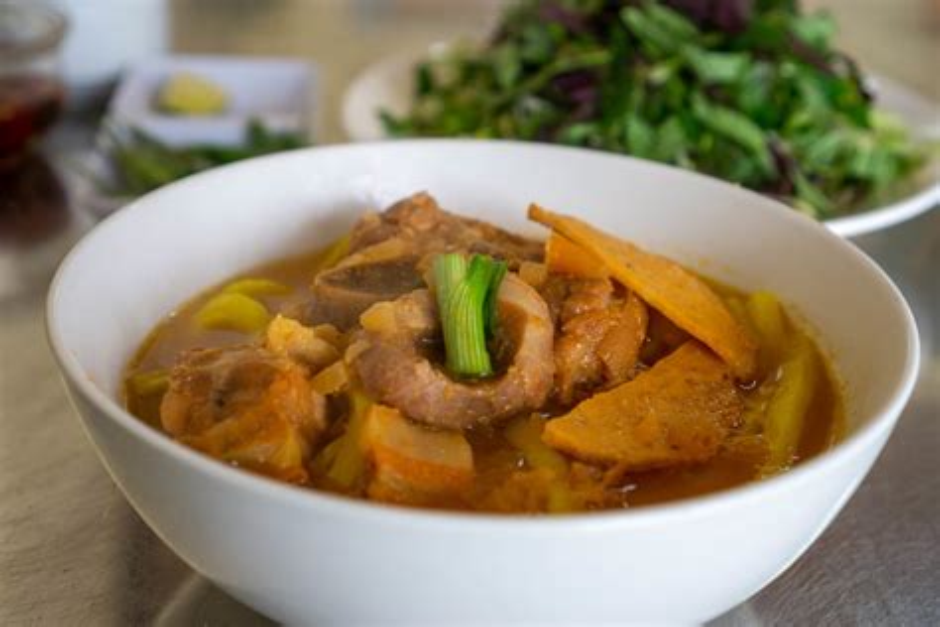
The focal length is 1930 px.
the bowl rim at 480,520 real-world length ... 18.2 centimeters.
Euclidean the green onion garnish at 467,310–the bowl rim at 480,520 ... 9.0 centimeters.
